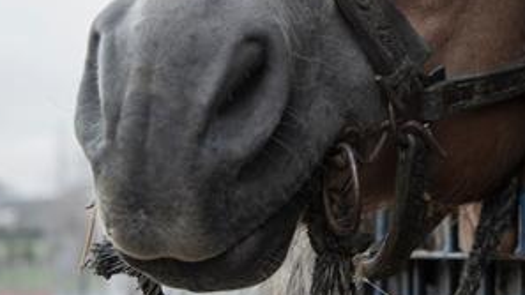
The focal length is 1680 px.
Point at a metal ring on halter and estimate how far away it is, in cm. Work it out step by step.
Pixel: (342, 191)
Endpoints: (342, 142), (342, 237)
Apparent size = 237 - 142 = 95 px
Actual size ≈ 6.4 cm
Distance from the camera = focal length * actual size / apparent size = 1680 * 6.4 / 95 = 113.2 cm
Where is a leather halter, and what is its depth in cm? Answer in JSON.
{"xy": [396, 46], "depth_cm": 116.9}
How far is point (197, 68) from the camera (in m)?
1.034
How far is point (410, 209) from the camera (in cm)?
122.8
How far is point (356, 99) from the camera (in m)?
1.141
